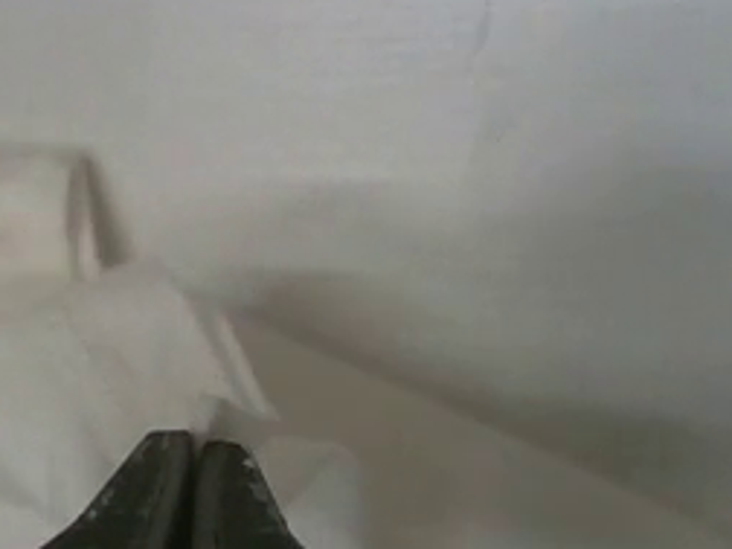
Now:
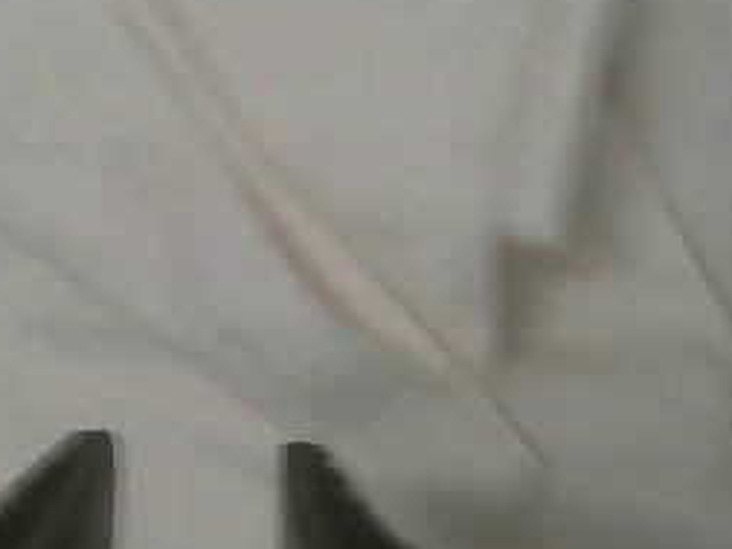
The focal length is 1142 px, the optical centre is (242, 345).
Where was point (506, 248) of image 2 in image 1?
out of view
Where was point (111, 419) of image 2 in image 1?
out of view
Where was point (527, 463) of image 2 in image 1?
out of view
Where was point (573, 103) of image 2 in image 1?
out of view
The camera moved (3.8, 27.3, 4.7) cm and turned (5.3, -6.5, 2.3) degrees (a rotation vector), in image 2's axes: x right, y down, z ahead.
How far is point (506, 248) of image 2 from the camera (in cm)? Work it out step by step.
In image 1: out of view, so can't triangulate
Estimated depth ≈ 21.1 cm
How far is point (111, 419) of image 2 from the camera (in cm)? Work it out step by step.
In image 1: out of view, so can't triangulate
Estimated depth ≈ 25.6 cm
